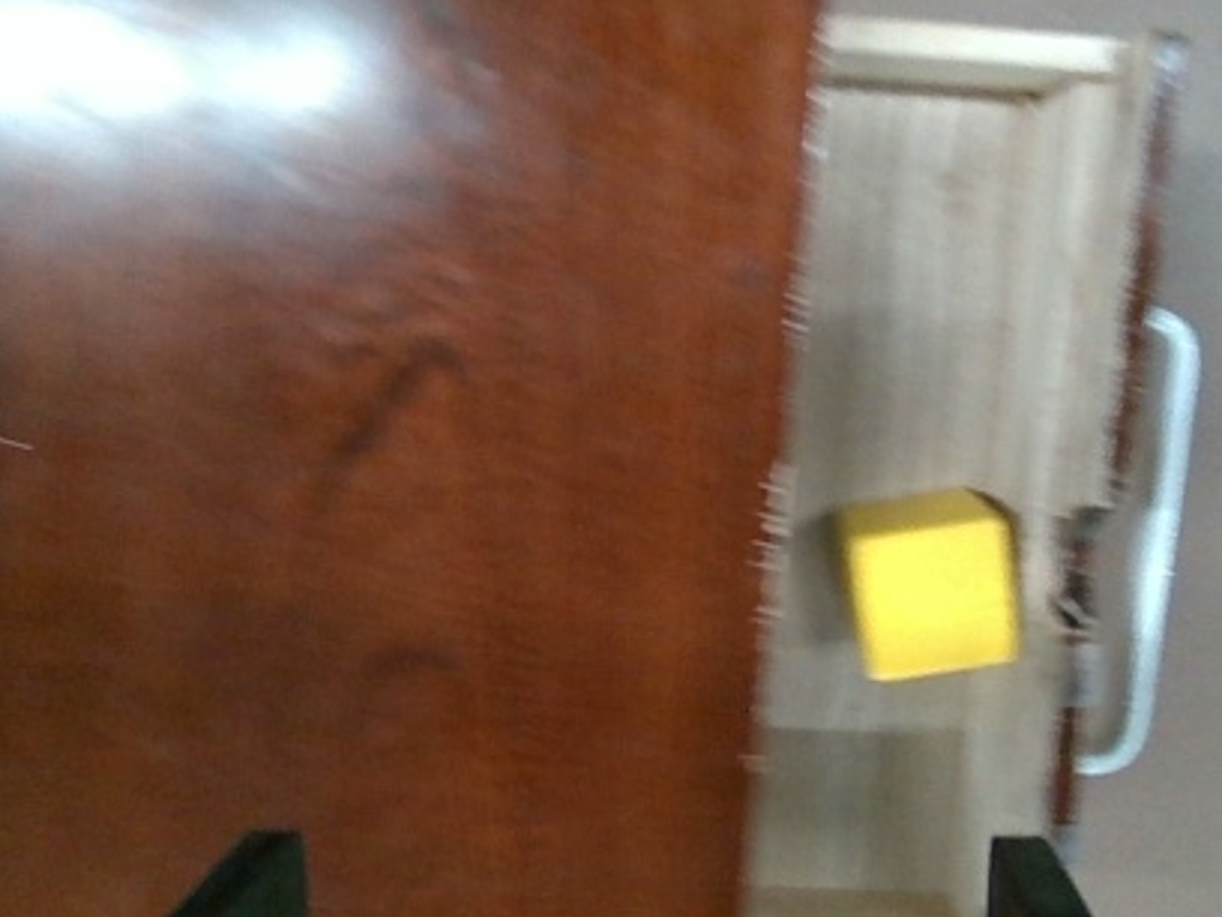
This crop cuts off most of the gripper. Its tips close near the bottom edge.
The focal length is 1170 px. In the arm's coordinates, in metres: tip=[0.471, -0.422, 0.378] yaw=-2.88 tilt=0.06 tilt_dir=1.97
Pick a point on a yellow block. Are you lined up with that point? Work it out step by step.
Yellow block: at (932, 555)
Where the gripper would land: (678, 583)
Offset right in the image ≈ 0.083 m
Offset up in the image ≈ -0.007 m (measured in the arm's xy plane; from this camera angle, the point appears above the landing spot)
Image right, in the arm's axes = (cos(yaw), sin(yaw)) = (cos(-2.88), sin(-2.88)) = (-0.966, -0.259)
Image up, in the arm's axes = (-sin(yaw), cos(yaw)) = (0.259, -0.966)
Move = offset right × image right + offset up × image up = 0.083 × (-0.966, -0.259) + (-0.007) × (0.259, -0.966) = (-0.082, -0.015) m
Goal = tip + move = (0.471, -0.422) + (-0.082, -0.015) = (0.389, -0.437) m
Length of the move = √((-0.082)² + (-0.015)²) = 0.083 m
Lined up (within 0.02 m)? 0.083 ≥ 0.02, so no
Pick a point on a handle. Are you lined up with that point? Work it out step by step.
Handle: at (1172, 340)
Where the gripper would land: (678, 583)
Offset right in the image ≈ 0.222 m
Offset up in the image ≈ 0.055 m
Image right, in the arm's axes = (cos(yaw), sin(yaw)) = (cos(-2.88), sin(-2.88)) = (-0.966, -0.259)
Image up, in the arm's axes = (-sin(yaw), cos(yaw)) = (0.259, -0.966)
Move = offset right × image right + offset up × image up = 0.222 × (-0.966, -0.259) + 0.055 × (0.259, -0.966) = (-0.200, -0.111) m
Goal = tip + move = (0.471, -0.422) + (-0.200, -0.111) = (0.271, -0.533) m
Length of the move = √((-0.200)² + (-0.111)²) = 0.229 m
Lined up (within 0.02 m)? 0.229 ≥ 0.02, so no
